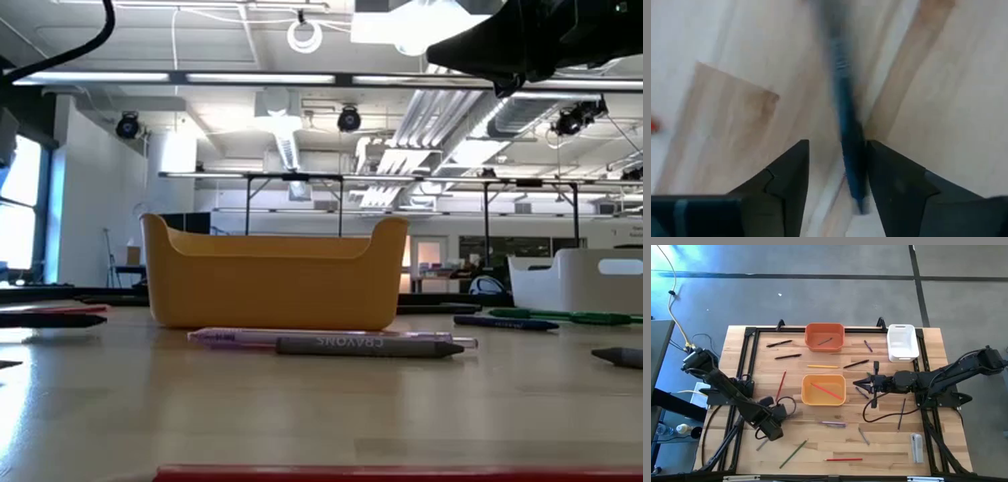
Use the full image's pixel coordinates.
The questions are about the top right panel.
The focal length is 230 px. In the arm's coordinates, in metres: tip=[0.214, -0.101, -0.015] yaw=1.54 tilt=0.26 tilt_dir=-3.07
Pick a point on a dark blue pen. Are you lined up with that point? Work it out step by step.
Dark blue pen: pixel (845, 135)
Where the gripper would land: (841, 152)
Offset right in the image ≈ 0.001 m
Offset up in the image ≈ 0.009 m
Image right, in the arm's axes = (cos(yaw), sin(yaw)) = (cos(1.54), sin(1.54)) = (0.031, 1.000)
Image up, in the arm's axes = (-sin(yaw), cos(yaw)) = (-1.000, 0.031)
Move = offset right × image right + offset up × image up = 0.001 × (0.031, 1.000) + 0.009 × (-1.000, 0.031) = (-0.009, 0.001) m
Target = tip + move = (0.214, -0.101) + (-0.009, 0.001) = (0.205, -0.100) m
Length of the move = √((-0.009)² + 0.001²) = 0.009 m
Lined up (within 0.02 m)? 0.009 < 0.02, so yes
